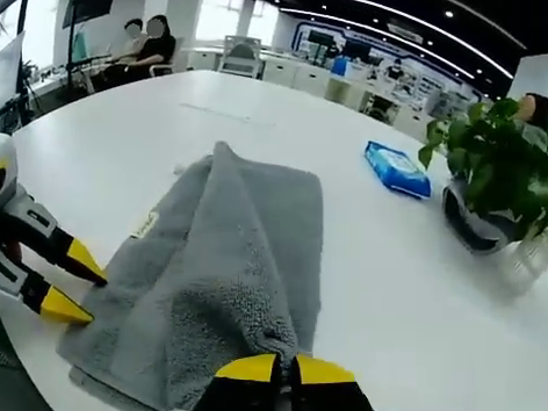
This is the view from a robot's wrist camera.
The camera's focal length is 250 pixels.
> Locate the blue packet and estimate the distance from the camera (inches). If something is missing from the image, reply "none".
[398, 170], 17.0 inches
